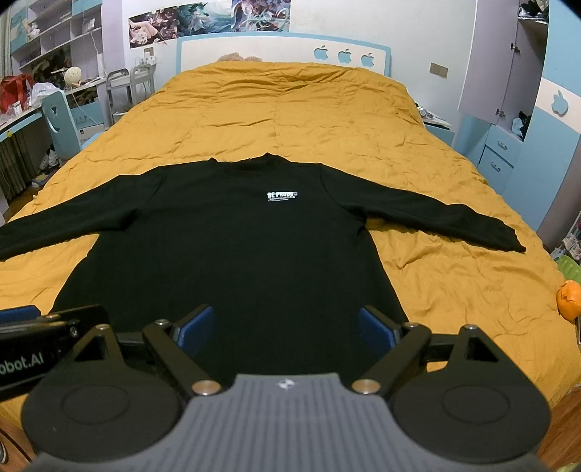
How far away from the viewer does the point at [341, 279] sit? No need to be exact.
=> 44 cm.
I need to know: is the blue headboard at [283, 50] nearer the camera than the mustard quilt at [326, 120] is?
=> No.
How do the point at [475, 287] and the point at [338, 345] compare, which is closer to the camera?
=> The point at [338, 345].
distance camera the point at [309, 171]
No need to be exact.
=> 71 cm.
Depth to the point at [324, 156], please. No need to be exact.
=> 82 cm.
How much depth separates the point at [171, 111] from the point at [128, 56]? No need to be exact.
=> 41 cm.
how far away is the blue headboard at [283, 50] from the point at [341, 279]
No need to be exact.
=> 189 cm.
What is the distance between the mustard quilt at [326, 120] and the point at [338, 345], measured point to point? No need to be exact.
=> 107 cm.
